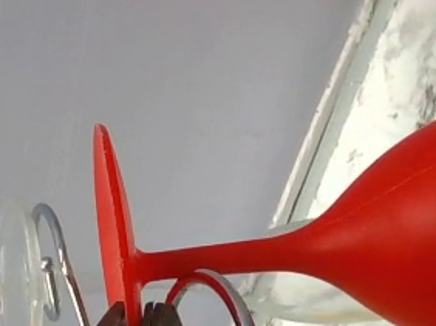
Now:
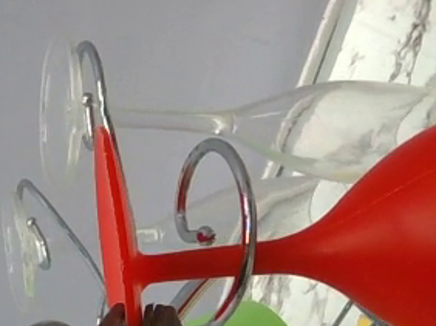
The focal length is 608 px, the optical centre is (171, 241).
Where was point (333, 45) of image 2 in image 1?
[327, 138]
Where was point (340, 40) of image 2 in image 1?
[336, 135]
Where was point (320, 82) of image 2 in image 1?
[314, 177]
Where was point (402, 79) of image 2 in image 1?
hidden
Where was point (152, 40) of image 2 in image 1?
[139, 132]
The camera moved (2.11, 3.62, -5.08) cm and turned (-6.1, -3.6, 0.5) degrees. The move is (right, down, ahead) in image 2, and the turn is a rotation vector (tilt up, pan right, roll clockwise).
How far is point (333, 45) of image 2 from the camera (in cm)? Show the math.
In image 1: (327, 138)
Lens distortion: small
Without the rotation = (327, 138) rotated by (6.1, 3.6, -0.5) degrees = (372, 66)
Disparity in x = 372 - 333 = 39 px
Pixels from centre = 372 - 171 = 201 px
Depth = (focal length × move right - pixels from centre × move ahead) / disparity = (608 × 2.11 - 201 × (-5.08)) / 39 = (1282.88 - (-1021.08)) / 39 = 2303.96 / 39 = 59.1 cm
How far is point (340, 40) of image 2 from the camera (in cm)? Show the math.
In image 1: (336, 135)
Lens distortion: small
Without the rotation = (336, 135) rotated by (6.1, 3.6, -0.5) degrees = (381, 62)
Disparity in x = 381 - 340 = 41 px
Pixels from centre = 381 - 171 = 210 px
Depth = (focal length × move right - pixels from centre × move ahead) / disparity = (608 × 2.11 - 210 × (-5.08)) / 41 = (1282.88 - (-1066.8)) / 41 = 2349.68 / 41 = 57.3 cm
